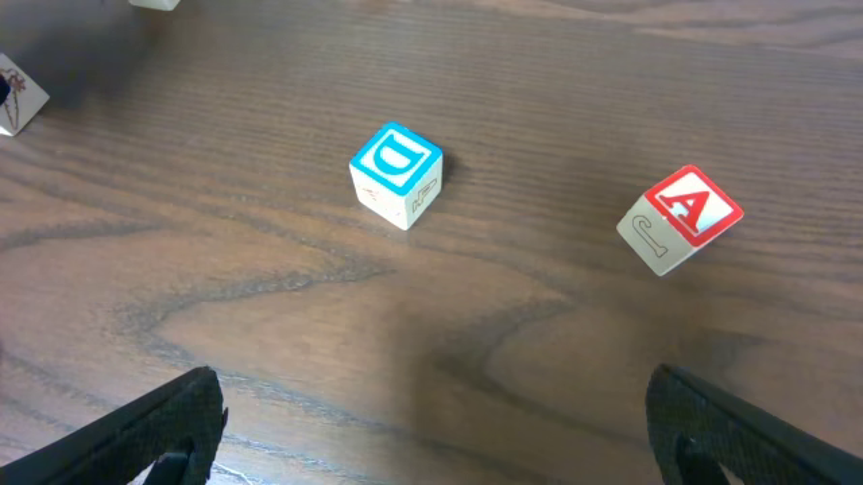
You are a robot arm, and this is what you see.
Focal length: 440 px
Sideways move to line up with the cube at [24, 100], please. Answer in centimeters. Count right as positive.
-21.1
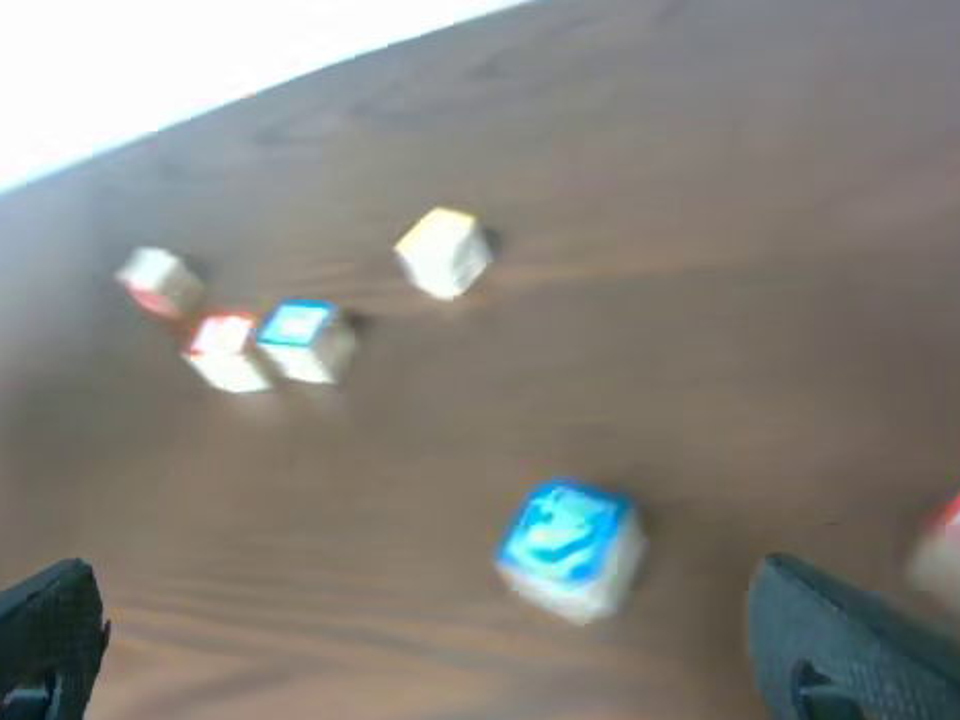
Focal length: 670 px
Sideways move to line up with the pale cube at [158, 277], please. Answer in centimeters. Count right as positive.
-16.8
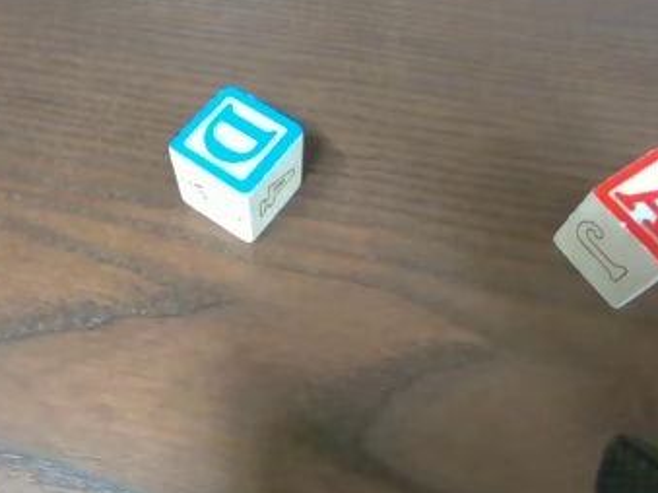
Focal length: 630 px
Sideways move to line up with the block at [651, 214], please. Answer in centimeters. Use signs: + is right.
10.1
